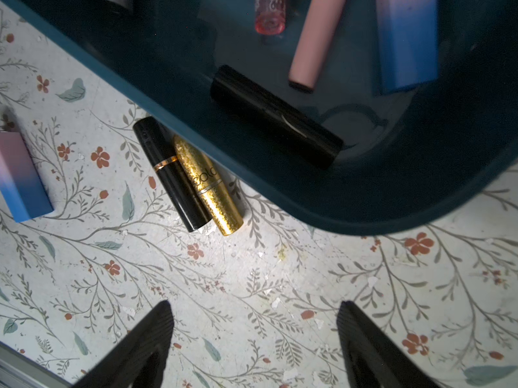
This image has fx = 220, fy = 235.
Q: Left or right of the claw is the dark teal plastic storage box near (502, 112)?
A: For the dark teal plastic storage box near (502, 112), it's right.
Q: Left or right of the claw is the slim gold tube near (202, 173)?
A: For the slim gold tube near (202, 173), it's left.
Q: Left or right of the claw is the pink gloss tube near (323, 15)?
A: For the pink gloss tube near (323, 15), it's right.
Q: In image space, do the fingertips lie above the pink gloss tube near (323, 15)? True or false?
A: False.
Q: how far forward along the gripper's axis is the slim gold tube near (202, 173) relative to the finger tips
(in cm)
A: 7.0 centimeters from the fingertips.
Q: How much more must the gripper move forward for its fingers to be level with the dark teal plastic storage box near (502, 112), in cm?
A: Something like 2.2 centimeters.
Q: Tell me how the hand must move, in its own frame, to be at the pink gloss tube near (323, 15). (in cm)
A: In gripper coordinates, the offset from the fingertips to the pink gloss tube near (323, 15) is 3.1 centimeters to the right, 11.2 centimeters up and 6.9 centimeters forward.
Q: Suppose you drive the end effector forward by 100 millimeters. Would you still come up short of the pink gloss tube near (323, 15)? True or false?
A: False
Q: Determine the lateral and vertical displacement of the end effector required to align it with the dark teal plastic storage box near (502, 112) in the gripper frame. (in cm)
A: To line the gripper up with the dark teal plastic storage box near (502, 112) in its own frame, it should move 8.9 centimeters to the right and 7.6 centimeters up.
